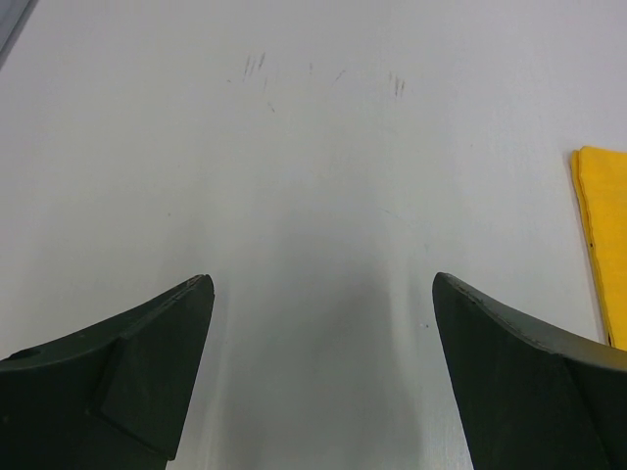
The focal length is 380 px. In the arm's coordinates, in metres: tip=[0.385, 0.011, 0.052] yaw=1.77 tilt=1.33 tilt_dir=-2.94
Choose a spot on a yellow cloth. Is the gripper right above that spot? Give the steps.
Yellow cloth: at (600, 170)
Spot straight below the gripper: (321, 310)
Offset right in the picture ~ 0.154 m
Offset up in the picture ~ 0.078 m
Picture right, in the arm's axes = (cos(yaw), sin(yaw)) = (cos(1.77), sin(1.77)) = (-0.198, 0.980)
Picture up, in the arm's axes = (-sin(yaw), cos(yaw)) = (-0.980, -0.198)
Move = offset right * picture right + offset up * picture up = 0.154 * (-0.198, 0.980) + 0.078 * (-0.980, -0.198) = (-0.107, 0.135) m
New position = tip + move = (0.385, 0.011) + (-0.107, 0.135) = (0.278, 0.146) m
Length of the move = sqrt((-0.107)**2 + 0.135**2) = 0.172 m
Lined up (within 0.02 m)? 0.172 >= 0.02, so no
